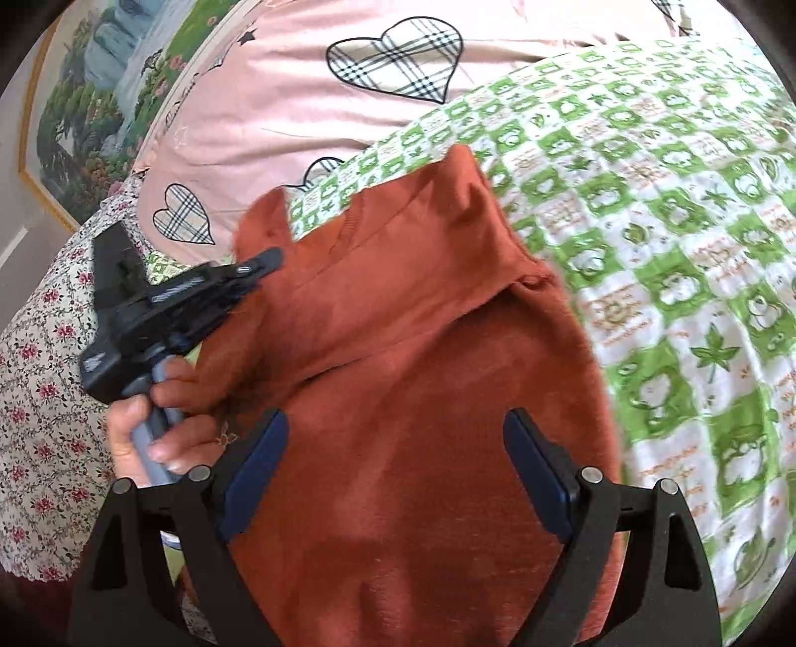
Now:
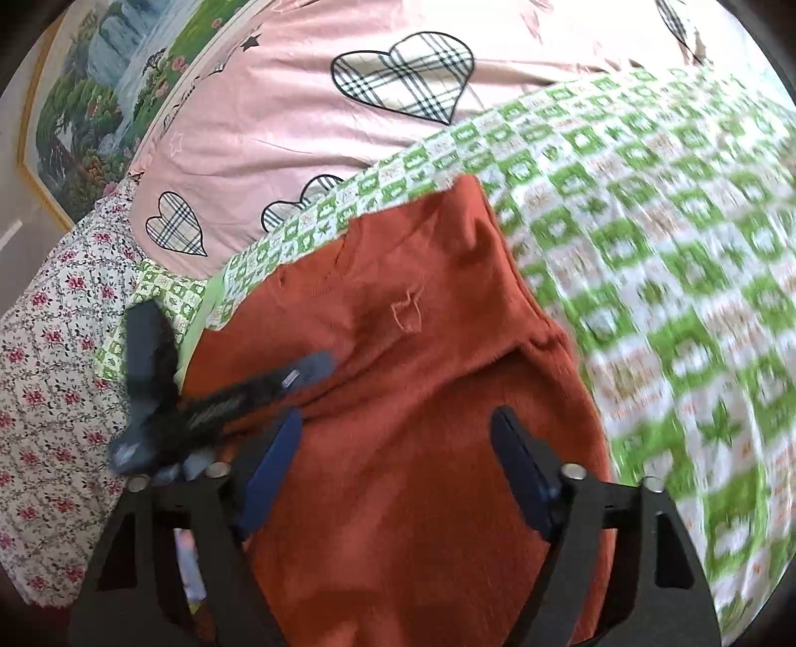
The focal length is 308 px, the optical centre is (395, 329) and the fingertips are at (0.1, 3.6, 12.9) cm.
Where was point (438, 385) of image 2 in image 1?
[437, 332]
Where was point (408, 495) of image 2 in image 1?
[409, 438]
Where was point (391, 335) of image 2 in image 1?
[391, 294]
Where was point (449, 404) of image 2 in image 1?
[448, 348]
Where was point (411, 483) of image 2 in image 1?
[412, 427]
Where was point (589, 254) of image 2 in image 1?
[576, 205]
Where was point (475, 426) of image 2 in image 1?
[474, 365]
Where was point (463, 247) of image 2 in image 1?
[458, 209]
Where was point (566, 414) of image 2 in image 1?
[559, 347]
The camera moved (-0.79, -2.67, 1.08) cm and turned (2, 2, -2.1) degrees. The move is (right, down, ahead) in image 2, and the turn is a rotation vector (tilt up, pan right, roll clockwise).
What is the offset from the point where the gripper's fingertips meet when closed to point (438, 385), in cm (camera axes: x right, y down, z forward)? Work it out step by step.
Same point in image 1: (437, 332)
Lens distortion: small
With the camera's turn undone = (437, 332) rotated by (-2, -2, 2.1) degrees = (426, 344)
Parallax in y = 344 − 385 = -41 px
Pixels from centre = 344 − 329 = 15 px
Depth = (focal length × move down − pixels from centre × move ahead) ÷ parallax = (308 × (-2.67) − 15 × 1.08) ÷ (-41) = (-822.36 − 16.2) ÷ (-41) = -838.56 ÷ (-41) = 20.5 cm
Right of the camera = (x − centre x) × depth ÷ focal length = (438 − 395) × 20.5 ÷ 308 = 2.9 cm
Down from the camera = (y − centre y) × depth ÷ focal length = (385 − 329) × 20.5 ÷ 308 = 3.7 cm
From the fingertips = (right, down, depth) − fingertips = (2.9, 3.7, 20.5) − (0.1, 3.6, 12.9) = (2.8, 0.1, 7.6) cm
Would the fingertips close on that exact spot? no
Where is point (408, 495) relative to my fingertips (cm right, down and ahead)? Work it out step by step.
Same point in image 1: (409, 438)
Lens distortion: too large to triangulate
Estimated depth ≈ 17.0 cm
Right of the camera ≈ 0.8 cm
Down from the camera ≈ 10.3 cm
From the fingertips = (right, down, depth) − fingertips = (0.8, 10.3, 17.0) − (0.1, 3.6, 12.9) = (0.7, 6.7, 4.1) cm
Would the fingertips close on that exact spot? no
